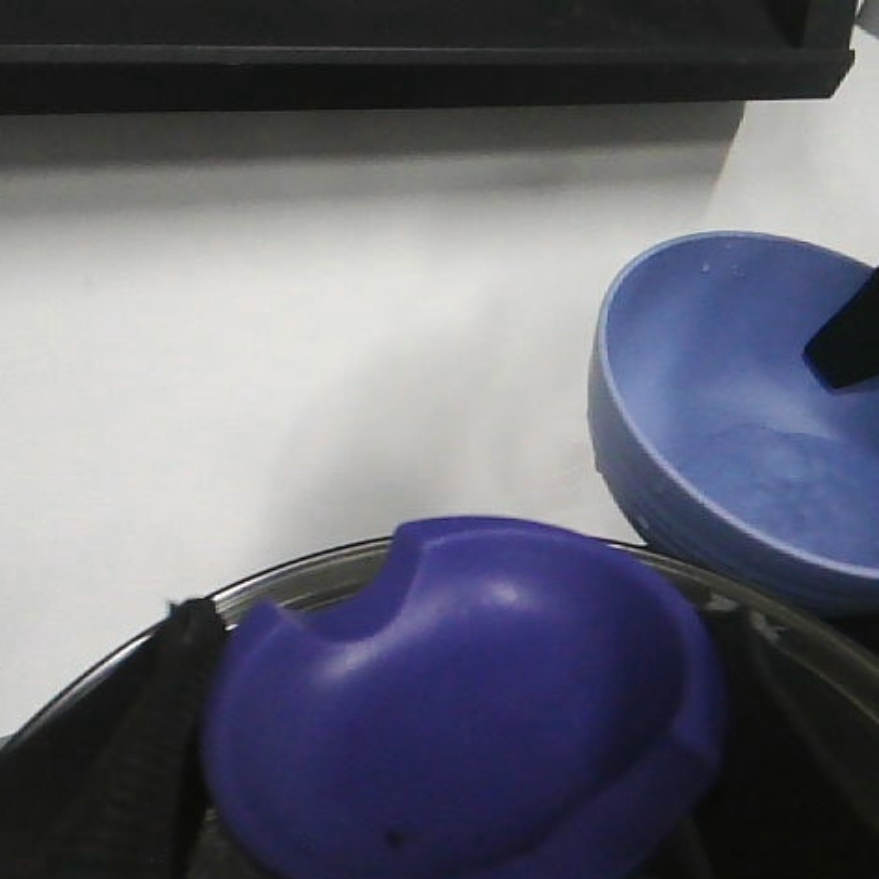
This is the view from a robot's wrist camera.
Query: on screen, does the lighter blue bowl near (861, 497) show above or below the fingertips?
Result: The lighter blue bowl near (861, 497) appears above the fingertips in the image.
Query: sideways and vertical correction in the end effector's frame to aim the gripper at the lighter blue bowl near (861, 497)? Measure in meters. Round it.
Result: Shift 0.14 m right and 0.07 m down.
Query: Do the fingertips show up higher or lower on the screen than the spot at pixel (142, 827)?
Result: The fingertips are higher in the frame.
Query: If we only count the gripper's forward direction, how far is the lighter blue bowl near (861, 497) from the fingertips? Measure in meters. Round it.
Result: 0.19 m forward.
